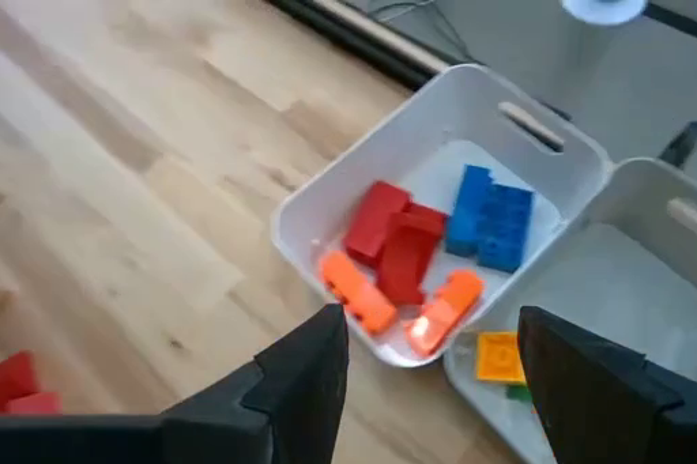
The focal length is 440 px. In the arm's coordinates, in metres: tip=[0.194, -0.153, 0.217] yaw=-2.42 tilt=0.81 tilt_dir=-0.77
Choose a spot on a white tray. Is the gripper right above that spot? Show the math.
White tray: at (300, 217)
Going straight down, the gripper lands at: (434, 409)
Error right in the picture ≈ -0.089 m
Error up in the picture ≈ 0.118 m
Picture right, in the arm's axes = (cos(yaw), sin(yaw)) = (cos(-2.42), sin(-2.42)) = (-0.751, -0.661)
Picture up, in the arm's axes = (-sin(yaw), cos(yaw)) = (0.661, -0.751)
Move = error right × picture right + error up × picture up = -0.089 × (-0.751, -0.661) + 0.118 × (0.661, -0.751) = (0.145, -0.030) m
New position = tip + move = (0.194, -0.153) + (0.145, -0.030) = (0.339, -0.183) m
Distance to move = √(0.145² + (-0.030)²) = 0.148 m
Lined up (within 0.02 m)? 0.148 ≥ 0.02, so no
